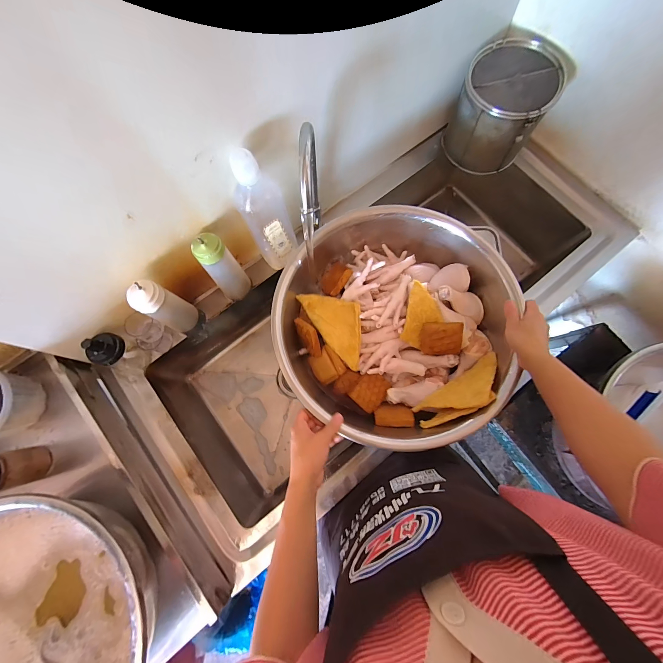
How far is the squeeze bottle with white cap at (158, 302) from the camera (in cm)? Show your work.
Endpoints: (127, 288), (197, 324)
Actual size ≈ 15.4 cm
Size in the image = sqrt((197 - 127)^2 + (324 - 288)^2) = 79 px
Focal length ≈ 280 px
Depth = focal length * actual size / size in the image = 280 * 15.4 / 79 = 54.6 cm
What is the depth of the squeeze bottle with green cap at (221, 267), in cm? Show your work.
Endpoints: (197, 235), (244, 297)
Actual size ≈ 15.9 cm
Size in the image = sqrt((244 - 197)^2 + (297 - 235)^2) = 78 px
Depth = focal length * actual size / size in the image = 280 * 15.9 / 78 = 57.1 cm
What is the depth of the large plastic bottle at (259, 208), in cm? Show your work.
Endpoints: (233, 149), (289, 258)
Actual size ≈ 23.9 cm
Size in the image = sqrt((289 - 233)^2 + (258 - 149)^2) = 123 px
Depth = focal length * actual size / size in the image = 280 * 23.9 / 123 = 54.4 cm
